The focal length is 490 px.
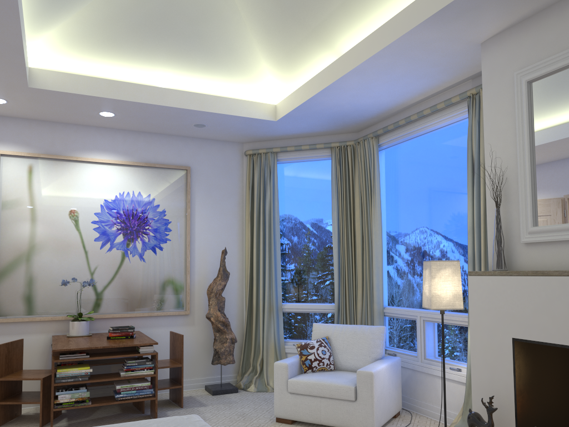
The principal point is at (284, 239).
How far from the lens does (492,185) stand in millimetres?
2862

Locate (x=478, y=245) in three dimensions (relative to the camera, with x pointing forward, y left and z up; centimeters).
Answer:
(333, -131, -4)

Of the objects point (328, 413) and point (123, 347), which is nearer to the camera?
point (328, 413)

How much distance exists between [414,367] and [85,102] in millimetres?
3394

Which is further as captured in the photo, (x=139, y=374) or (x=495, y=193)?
(x=139, y=374)

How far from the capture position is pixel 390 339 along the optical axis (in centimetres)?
433

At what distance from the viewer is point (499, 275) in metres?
2.68

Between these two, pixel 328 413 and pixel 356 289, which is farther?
pixel 356 289

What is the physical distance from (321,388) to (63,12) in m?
3.18

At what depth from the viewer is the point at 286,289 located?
16.5ft

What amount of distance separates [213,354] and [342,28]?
3.04m

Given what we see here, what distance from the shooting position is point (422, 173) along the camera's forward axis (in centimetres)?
410

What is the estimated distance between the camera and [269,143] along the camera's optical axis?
5.11m

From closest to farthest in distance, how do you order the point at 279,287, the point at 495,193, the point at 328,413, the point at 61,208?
the point at 495,193 < the point at 328,413 < the point at 61,208 < the point at 279,287

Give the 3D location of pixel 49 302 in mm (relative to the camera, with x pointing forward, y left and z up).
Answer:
(4306, 2059, -549)

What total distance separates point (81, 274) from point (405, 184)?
2992 mm

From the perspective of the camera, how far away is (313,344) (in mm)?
3926

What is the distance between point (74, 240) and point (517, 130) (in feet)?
12.0

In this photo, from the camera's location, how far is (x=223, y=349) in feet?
15.2

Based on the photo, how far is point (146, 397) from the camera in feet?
12.3

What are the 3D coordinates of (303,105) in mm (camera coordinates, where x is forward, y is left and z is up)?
(4049, -158, 1102)

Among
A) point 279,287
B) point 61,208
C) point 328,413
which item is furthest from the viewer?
point 279,287

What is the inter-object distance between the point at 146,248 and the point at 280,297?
139cm
